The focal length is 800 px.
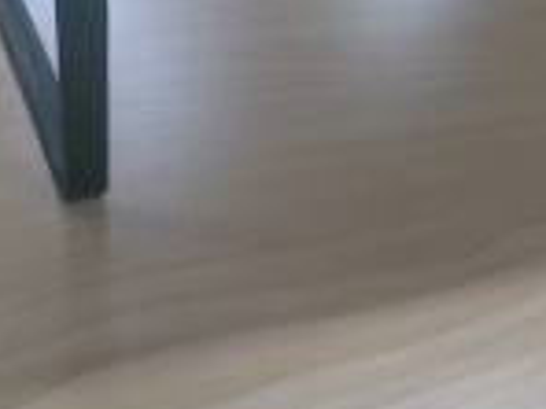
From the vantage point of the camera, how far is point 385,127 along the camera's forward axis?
0.904 feet

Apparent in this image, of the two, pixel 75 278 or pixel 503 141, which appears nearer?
pixel 75 278

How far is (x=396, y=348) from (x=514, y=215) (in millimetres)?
70

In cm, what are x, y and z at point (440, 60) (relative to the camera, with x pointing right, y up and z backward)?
(6.2, 5.4, -31.4)

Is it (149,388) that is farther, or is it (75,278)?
(75,278)

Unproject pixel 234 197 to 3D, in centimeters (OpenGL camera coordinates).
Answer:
(-1.2, 0.2, -23.8)

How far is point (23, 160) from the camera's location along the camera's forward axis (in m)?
0.238

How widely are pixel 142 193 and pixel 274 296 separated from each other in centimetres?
5.3

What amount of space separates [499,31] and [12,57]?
0.632 ft

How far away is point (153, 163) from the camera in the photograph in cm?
24.4

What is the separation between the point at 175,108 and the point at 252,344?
102 millimetres

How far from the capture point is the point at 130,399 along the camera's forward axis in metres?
0.180

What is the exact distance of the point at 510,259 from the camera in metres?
0.234

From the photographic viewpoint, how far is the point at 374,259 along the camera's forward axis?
0.742 feet

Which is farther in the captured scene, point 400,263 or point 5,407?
point 400,263

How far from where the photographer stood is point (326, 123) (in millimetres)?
273

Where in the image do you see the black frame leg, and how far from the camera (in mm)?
(75, 38), 189 mm

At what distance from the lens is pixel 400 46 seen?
0.318 metres
